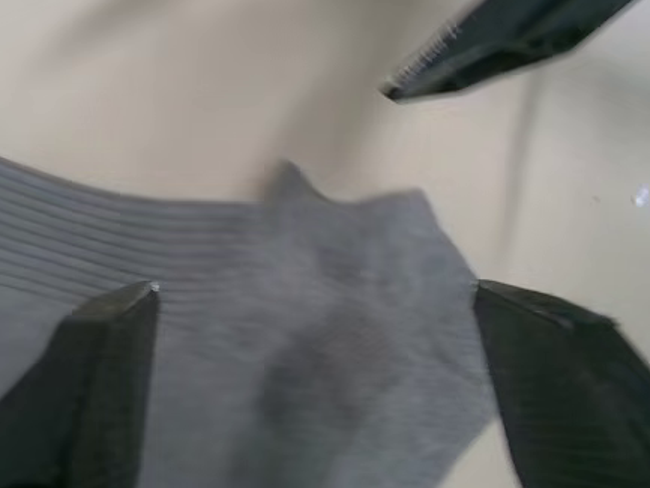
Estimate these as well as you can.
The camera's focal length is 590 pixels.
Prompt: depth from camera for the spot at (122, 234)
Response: Approximately 15.6 cm.

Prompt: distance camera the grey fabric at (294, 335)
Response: Around 15.6 cm.

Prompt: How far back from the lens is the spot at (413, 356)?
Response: Around 16.6 cm.

